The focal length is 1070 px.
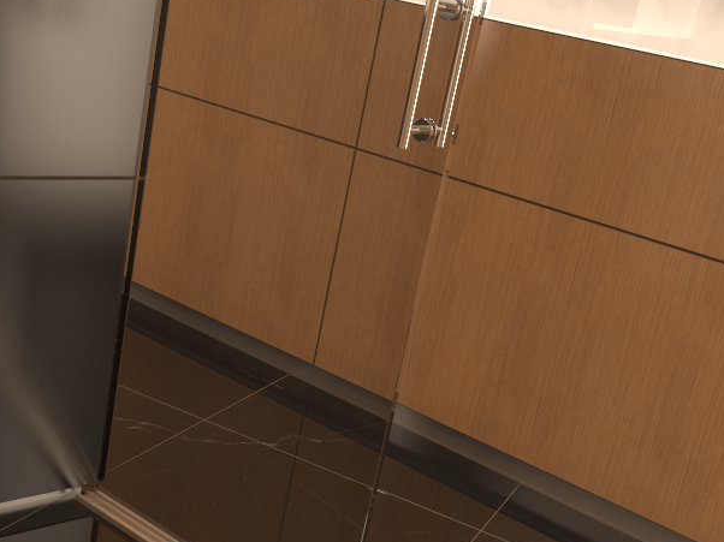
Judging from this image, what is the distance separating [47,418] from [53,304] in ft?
1.06

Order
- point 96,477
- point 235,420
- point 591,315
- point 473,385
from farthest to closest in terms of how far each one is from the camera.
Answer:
point 473,385 → point 591,315 → point 96,477 → point 235,420

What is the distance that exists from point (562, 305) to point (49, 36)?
177 centimetres

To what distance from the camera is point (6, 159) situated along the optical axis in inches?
95.8

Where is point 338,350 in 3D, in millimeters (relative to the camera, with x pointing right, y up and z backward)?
(-53, -178, -2382)

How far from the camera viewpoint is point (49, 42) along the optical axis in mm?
2416

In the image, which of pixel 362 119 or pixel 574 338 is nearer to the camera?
pixel 362 119

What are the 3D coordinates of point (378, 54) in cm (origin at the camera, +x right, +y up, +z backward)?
(3, 45, -223)

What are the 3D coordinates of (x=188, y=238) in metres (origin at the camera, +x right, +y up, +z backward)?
(-0.43, 0.08, -2.61)

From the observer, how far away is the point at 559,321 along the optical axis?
3.40 meters

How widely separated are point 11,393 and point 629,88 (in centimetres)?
194

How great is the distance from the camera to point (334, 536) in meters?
2.45

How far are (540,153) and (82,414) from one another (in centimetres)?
160

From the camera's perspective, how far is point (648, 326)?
3.23 metres

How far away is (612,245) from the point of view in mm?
3270

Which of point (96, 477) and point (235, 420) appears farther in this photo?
point (96, 477)

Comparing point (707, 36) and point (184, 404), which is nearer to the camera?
point (184, 404)

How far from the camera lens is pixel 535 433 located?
11.5ft

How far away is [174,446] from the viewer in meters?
2.73

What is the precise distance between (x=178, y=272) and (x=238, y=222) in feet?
0.80

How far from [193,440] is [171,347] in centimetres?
24

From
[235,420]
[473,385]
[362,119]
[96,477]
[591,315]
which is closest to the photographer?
[362,119]

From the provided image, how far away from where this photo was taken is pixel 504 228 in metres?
3.47
